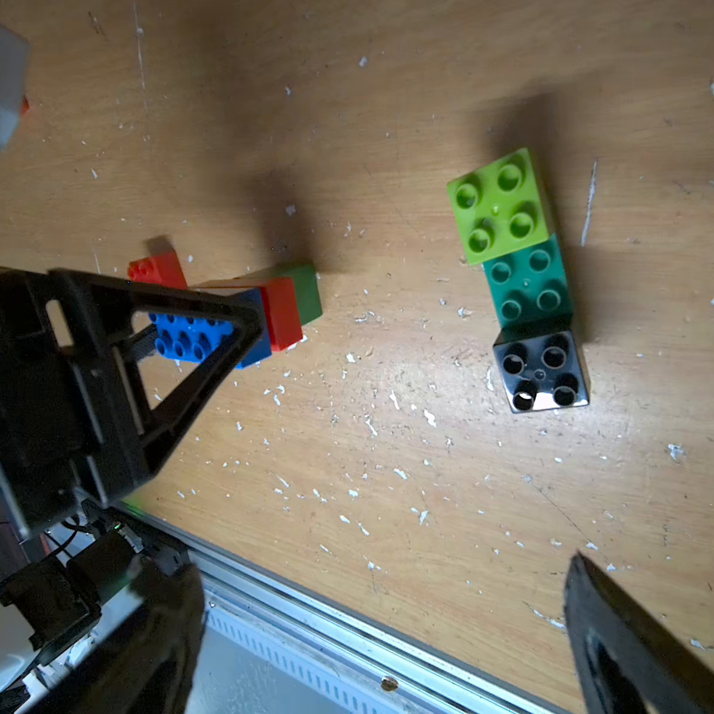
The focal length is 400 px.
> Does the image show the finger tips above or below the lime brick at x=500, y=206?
The finger tips appear below the lime brick at x=500, y=206 in the image.
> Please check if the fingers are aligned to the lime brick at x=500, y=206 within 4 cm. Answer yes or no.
no
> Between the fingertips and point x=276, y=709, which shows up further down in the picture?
Point x=276, y=709 is further down in the picture.
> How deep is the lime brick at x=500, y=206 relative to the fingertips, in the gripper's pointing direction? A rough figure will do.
9 cm from the fingertips.
